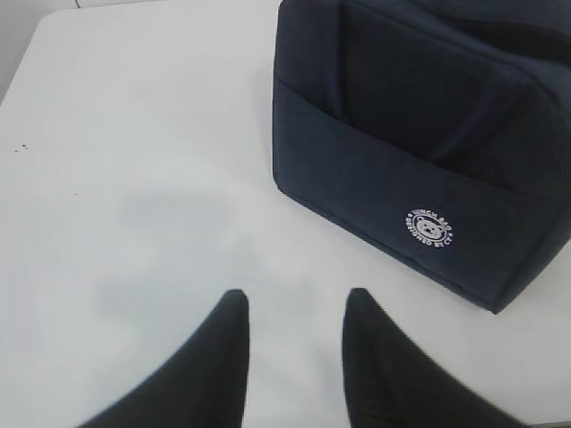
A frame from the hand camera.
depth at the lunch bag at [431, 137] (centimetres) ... 28
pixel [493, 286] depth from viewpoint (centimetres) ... 33
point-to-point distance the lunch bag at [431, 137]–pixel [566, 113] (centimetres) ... 7
